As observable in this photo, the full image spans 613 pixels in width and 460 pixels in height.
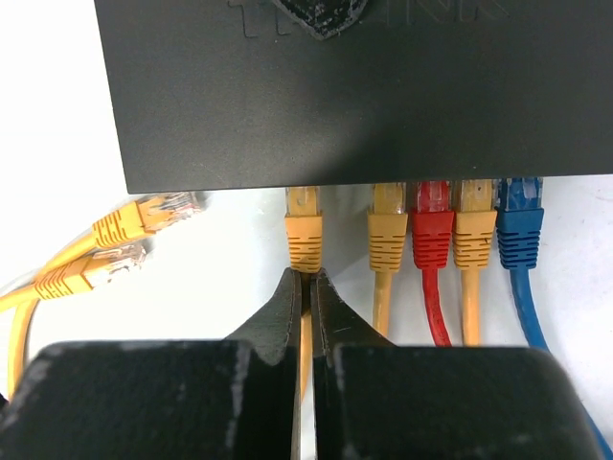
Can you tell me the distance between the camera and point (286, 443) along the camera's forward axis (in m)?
0.071

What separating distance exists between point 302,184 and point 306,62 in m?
0.035

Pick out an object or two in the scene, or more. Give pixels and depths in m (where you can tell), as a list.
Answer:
- yellow cord (306, 321)
- plug (304, 235): 0.129 m

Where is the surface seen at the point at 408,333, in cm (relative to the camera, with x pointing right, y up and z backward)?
(4.0, -4.1, -15.2)

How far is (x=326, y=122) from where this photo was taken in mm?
110

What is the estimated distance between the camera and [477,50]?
0.340 ft

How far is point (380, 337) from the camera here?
79 mm

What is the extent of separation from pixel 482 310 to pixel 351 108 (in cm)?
9.6

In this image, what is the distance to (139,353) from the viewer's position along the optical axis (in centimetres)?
3.4

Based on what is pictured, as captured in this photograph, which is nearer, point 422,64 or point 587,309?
point 422,64

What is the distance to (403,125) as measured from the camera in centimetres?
10.9

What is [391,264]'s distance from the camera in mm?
132

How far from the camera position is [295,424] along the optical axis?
7.2 cm

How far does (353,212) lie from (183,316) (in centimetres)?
8.5

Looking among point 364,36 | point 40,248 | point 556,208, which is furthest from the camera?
point 40,248

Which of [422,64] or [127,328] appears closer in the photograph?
[422,64]

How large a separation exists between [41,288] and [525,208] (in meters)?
0.188

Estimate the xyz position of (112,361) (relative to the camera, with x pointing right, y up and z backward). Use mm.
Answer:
(-18, -12, -34)
